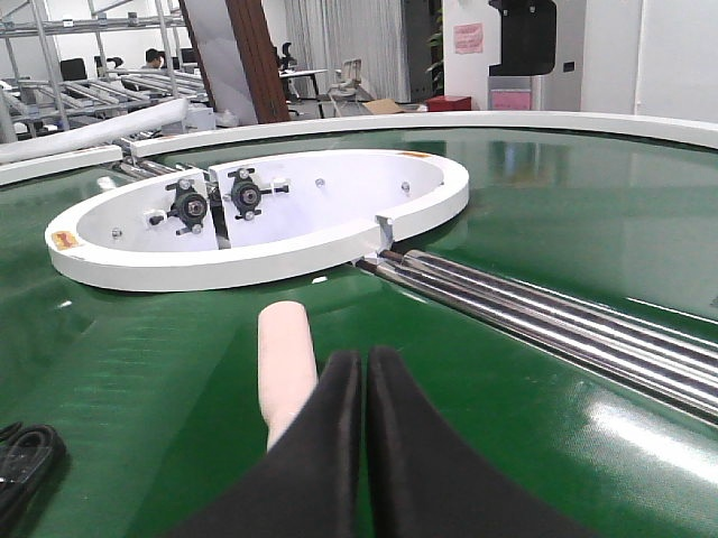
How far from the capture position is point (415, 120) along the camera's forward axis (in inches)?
63.68

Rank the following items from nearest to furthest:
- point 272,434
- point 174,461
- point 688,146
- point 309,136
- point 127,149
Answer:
point 272,434 < point 174,461 < point 688,146 < point 127,149 < point 309,136

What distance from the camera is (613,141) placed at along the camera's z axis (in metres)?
1.176

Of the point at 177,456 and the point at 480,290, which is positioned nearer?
the point at 177,456

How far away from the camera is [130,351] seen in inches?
20.16

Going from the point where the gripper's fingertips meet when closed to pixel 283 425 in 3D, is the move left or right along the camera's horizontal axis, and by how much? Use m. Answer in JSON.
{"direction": "left", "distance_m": 0.040}

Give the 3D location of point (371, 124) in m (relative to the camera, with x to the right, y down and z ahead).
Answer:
(0.039, -0.379, 1.665)

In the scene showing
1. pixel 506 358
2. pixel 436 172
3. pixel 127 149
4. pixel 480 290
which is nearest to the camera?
pixel 506 358

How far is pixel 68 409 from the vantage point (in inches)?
17.23

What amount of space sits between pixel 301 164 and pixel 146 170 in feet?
1.470

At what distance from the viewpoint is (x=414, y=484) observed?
6.9cm

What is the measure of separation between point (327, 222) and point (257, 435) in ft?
2.606

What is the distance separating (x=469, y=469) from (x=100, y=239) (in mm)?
892

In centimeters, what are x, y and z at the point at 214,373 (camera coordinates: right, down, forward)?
(-12.0, 10.2, 46.4)

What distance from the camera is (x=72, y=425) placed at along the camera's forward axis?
41.8 cm

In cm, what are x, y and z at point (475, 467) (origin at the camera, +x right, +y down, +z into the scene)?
(1.5, 2.9, 7.4)

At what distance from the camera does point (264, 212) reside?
3.771ft

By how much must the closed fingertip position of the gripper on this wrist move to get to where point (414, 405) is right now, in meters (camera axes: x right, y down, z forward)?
(0.009, -0.004, -0.028)

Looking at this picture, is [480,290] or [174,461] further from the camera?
[480,290]

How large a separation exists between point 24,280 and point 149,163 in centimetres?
76.5

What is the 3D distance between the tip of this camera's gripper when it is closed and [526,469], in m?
0.255

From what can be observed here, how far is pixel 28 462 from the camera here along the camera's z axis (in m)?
0.355

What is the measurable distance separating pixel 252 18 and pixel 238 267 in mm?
1598

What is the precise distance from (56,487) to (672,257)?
0.604 m

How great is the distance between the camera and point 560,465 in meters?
0.333

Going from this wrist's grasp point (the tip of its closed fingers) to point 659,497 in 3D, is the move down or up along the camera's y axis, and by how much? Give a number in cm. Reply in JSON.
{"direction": "down", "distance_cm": 10.4}

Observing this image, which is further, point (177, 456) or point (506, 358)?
point (506, 358)
